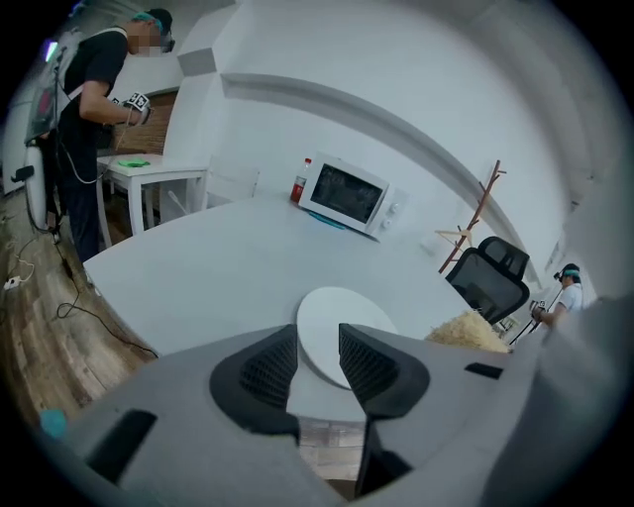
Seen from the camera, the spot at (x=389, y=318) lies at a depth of 0.23 metres.
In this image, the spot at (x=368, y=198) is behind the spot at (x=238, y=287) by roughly 0.41 metres.
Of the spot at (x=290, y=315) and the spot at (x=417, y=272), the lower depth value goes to the spot at (x=290, y=315).
